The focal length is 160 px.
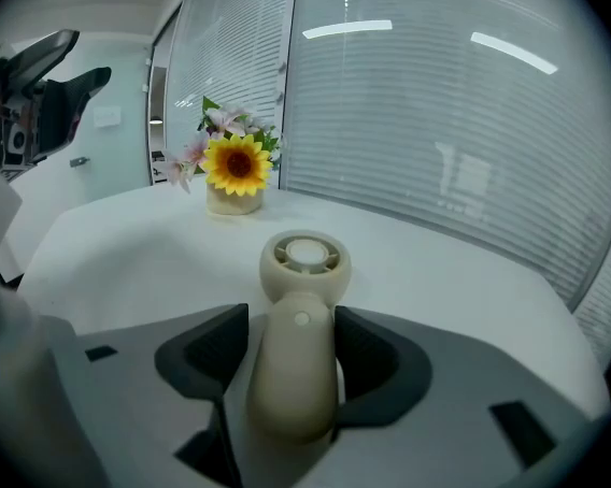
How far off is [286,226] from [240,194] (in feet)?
0.284

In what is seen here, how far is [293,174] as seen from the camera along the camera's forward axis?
0.469 metres

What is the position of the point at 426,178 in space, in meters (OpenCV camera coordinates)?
(0.276, -0.141, 0.307)

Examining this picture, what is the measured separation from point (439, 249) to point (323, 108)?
42.3 cm

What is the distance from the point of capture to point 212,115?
0.613 feet

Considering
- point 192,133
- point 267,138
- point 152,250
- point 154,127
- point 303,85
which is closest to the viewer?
point 152,250

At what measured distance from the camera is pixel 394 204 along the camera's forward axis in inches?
14.39

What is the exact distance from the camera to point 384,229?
0.948 feet

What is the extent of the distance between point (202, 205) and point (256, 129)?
19.3 centimetres

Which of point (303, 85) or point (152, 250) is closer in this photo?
point (152, 250)

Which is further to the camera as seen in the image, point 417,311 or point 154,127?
point 154,127

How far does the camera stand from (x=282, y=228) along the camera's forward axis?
248 millimetres

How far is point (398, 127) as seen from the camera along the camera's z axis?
0.951 ft

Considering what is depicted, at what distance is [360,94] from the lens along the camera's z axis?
0.290m

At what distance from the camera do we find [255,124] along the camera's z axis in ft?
0.732

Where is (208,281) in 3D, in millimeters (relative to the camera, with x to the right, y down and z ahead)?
(-91, 37, 138)

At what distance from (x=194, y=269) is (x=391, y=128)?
17.82 inches

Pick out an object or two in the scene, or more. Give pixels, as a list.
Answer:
- fan (307,264)
